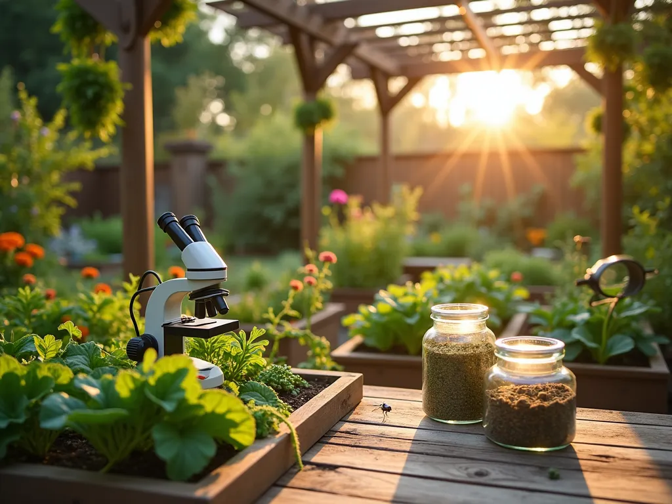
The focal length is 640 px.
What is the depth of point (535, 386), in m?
1.421
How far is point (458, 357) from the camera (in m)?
1.623
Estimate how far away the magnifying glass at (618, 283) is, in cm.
212.3
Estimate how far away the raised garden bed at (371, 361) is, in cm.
279.9
